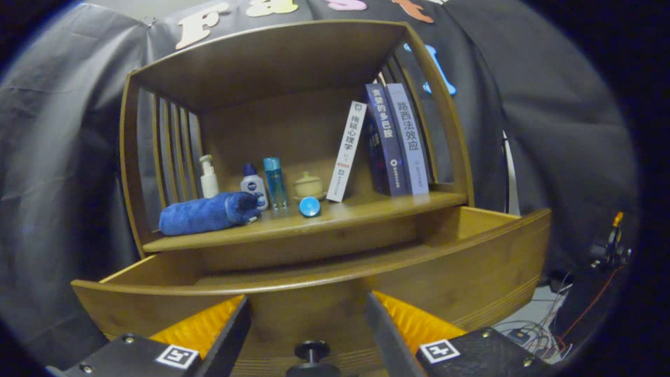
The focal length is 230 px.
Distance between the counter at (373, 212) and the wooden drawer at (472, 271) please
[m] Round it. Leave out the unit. 0.19
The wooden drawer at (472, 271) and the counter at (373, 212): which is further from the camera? counter
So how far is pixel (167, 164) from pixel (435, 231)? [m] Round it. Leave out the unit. 0.57
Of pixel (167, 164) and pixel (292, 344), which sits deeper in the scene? pixel (167, 164)
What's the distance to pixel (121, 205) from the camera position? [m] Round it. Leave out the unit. 0.53
